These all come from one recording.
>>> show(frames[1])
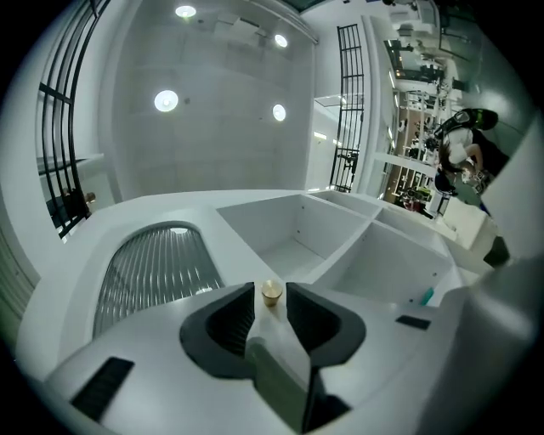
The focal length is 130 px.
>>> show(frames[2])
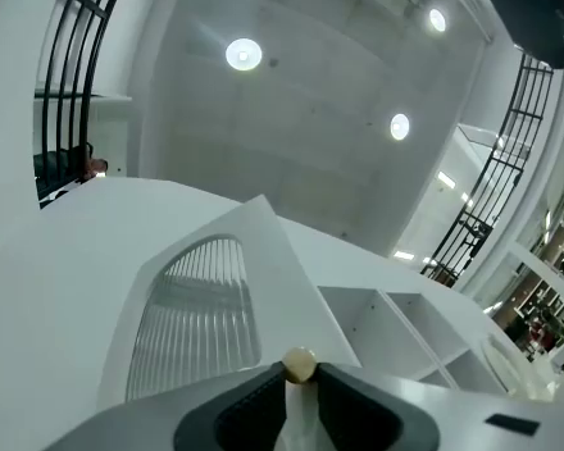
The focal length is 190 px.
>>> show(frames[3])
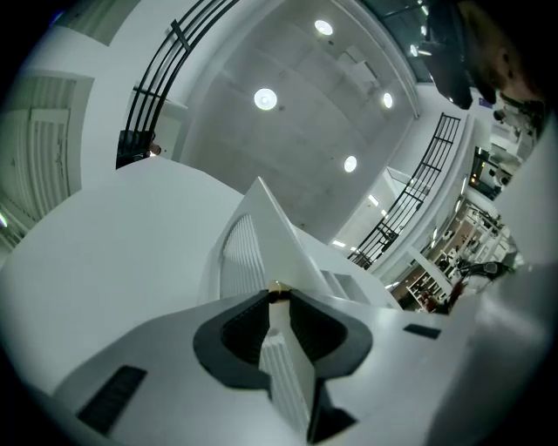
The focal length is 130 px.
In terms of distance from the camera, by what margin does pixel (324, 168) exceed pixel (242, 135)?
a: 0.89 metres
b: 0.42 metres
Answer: a
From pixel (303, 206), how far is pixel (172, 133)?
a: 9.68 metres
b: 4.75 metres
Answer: b
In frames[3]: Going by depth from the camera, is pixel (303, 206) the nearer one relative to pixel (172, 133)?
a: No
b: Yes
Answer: a
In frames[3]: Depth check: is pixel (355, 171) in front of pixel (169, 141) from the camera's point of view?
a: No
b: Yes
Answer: a
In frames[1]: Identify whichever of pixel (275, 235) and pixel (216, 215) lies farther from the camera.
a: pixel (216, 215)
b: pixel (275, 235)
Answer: b
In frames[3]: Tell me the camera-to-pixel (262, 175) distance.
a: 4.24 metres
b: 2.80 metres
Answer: a
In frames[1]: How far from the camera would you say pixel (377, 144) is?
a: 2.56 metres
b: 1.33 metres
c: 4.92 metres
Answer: a
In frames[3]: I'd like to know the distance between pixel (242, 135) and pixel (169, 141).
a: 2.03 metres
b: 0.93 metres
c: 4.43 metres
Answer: a
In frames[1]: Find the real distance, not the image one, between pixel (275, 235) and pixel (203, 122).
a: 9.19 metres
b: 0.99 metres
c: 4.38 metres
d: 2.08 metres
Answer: c
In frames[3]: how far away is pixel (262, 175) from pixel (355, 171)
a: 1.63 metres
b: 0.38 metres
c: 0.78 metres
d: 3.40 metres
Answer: d
